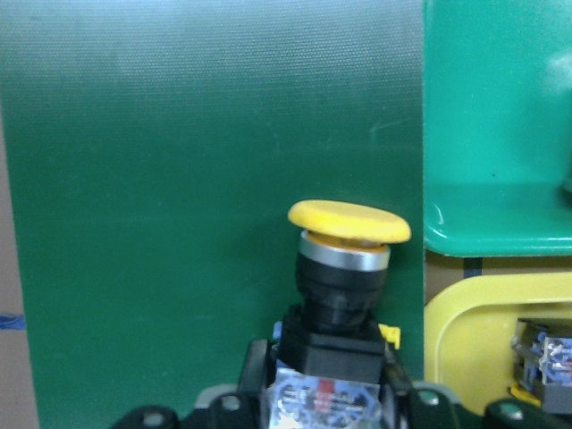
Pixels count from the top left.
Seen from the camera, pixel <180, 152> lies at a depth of 5.8 inches.
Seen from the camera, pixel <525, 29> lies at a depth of 8.1 inches.
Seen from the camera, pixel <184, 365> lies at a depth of 6.2 inches.
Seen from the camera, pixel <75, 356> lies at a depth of 6.2 inches.
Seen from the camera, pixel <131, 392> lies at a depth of 6.3 inches.
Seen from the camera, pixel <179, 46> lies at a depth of 5.7 inches.
